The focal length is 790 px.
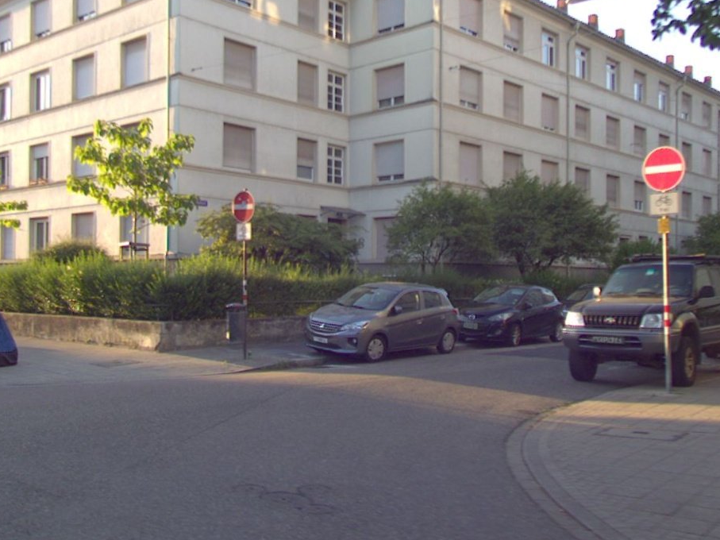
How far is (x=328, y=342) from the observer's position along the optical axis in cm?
1586

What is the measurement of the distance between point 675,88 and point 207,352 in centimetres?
4183

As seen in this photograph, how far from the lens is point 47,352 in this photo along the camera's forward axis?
1632 centimetres

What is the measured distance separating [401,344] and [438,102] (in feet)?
55.3

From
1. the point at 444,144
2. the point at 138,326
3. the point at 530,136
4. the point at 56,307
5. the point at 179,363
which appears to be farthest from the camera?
the point at 530,136

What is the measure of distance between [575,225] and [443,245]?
5.98m

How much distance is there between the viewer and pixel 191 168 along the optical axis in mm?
27162

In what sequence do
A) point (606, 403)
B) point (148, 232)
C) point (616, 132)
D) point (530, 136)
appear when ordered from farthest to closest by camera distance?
1. point (616, 132)
2. point (530, 136)
3. point (148, 232)
4. point (606, 403)

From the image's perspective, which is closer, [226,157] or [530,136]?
[226,157]

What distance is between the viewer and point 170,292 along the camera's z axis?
16.1 metres

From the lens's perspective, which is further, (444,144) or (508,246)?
(444,144)

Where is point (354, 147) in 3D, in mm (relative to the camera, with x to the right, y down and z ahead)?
(-242, -5061, 33581)

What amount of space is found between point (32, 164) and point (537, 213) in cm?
2107

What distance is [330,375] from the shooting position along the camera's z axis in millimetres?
12648

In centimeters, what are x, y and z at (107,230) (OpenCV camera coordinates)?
(-952, -144, 2939)

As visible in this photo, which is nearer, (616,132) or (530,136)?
(530,136)

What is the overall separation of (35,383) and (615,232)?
22919 mm

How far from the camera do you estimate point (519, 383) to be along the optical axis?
12028 mm

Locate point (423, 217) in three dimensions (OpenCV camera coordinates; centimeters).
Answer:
(201, -166, 2556)

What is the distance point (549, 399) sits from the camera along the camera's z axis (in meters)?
10.6

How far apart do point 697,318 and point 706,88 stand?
45.0 meters

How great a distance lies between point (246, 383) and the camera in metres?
11.6

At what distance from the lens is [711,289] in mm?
12560
